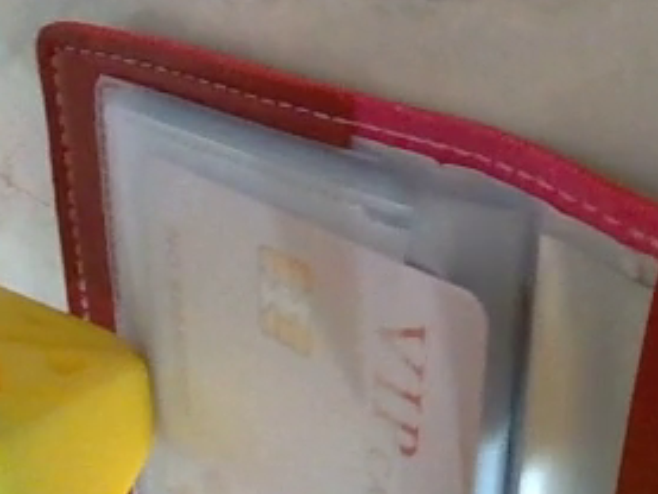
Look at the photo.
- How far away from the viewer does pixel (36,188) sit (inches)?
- approx. 6.8 inches
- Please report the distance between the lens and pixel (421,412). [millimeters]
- approx. 92 millimeters
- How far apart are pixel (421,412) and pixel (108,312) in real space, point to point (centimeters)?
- approx. 6.7 centimeters
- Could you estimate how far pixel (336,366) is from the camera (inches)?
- approx. 4.0 inches
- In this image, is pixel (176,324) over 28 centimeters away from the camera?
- nope
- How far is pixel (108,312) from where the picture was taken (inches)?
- approx. 5.6 inches
